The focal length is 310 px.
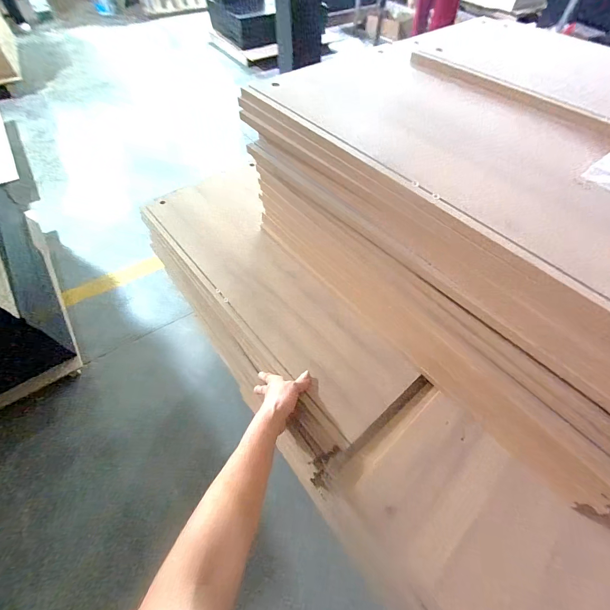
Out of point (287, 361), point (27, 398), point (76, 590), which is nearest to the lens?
point (287, 361)

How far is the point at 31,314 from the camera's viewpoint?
1155mm

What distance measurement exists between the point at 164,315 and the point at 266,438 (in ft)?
4.590

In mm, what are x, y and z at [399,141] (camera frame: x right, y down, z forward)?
(151, -262, 496)

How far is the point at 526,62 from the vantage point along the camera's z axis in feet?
2.733

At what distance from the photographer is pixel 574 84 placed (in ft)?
2.561

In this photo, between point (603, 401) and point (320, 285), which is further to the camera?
point (320, 285)

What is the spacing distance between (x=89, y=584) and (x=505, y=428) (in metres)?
1.422

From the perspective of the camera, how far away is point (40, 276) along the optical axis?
4.441 feet

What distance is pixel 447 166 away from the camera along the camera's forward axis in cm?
46.1

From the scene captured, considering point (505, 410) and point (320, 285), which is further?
point (320, 285)

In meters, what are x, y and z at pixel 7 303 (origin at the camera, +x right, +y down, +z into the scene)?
(-0.995, -0.004, 1.032)

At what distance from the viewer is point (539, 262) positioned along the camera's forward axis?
32.6 centimetres

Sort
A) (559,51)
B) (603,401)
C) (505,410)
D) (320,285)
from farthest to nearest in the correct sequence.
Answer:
(559,51)
(320,285)
(505,410)
(603,401)

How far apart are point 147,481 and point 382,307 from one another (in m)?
1.242

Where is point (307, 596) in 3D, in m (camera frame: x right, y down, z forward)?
(0.008, 0.971, 1.029)

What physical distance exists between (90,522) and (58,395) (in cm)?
49.1

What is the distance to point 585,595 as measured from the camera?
40.5 cm

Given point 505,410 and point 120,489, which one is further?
point 120,489

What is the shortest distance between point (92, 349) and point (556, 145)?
1737 millimetres

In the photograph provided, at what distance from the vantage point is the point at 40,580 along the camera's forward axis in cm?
97.2

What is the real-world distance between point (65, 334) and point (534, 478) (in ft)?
5.307

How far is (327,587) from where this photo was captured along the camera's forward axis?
1.016 metres
